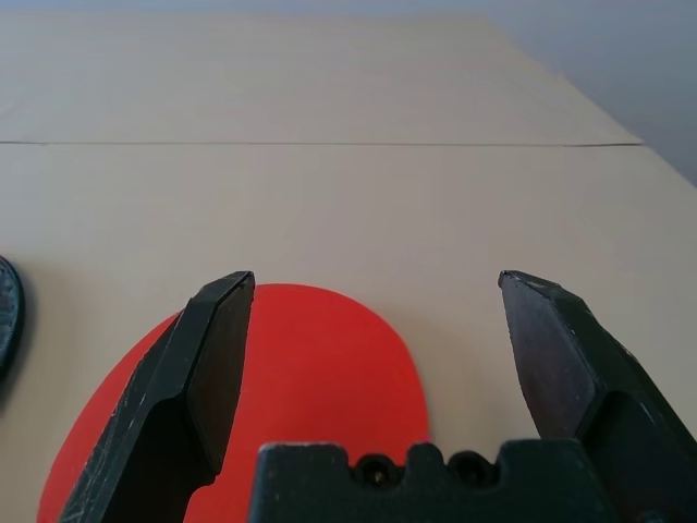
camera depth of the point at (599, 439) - 0.081 m
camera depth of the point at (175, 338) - 0.085 m
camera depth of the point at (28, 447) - 0.179 m
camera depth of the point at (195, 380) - 0.078 m
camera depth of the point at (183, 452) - 0.079 m
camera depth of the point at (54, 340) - 0.224 m
